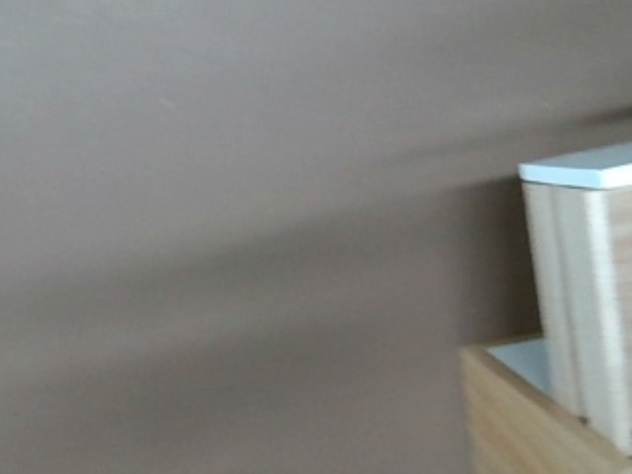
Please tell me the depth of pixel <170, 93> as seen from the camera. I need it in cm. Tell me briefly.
About 48.9 centimetres.
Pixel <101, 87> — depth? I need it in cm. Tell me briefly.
Close to 47.9 centimetres.
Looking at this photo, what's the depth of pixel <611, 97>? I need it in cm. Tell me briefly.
Somewhere near 55.1 centimetres.
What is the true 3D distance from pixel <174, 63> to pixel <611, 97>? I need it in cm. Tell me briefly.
About 29.7 centimetres, straight-line.
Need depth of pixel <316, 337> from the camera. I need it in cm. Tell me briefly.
53.3 centimetres, roughly.
